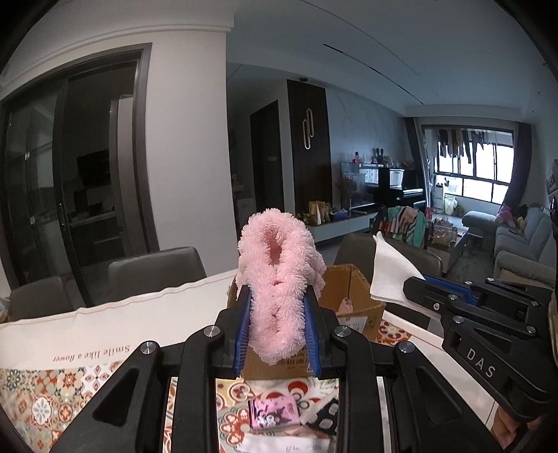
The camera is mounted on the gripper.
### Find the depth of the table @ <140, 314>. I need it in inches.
I'd say 19.5in.

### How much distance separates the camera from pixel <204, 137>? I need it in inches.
Depth: 51.6in.

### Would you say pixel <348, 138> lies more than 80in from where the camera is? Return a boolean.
True

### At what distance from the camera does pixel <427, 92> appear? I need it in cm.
237.6cm from the camera.

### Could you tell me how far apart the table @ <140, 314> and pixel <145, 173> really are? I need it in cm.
approx 103.4cm

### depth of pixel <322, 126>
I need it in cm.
Its depth is about 269.2cm.

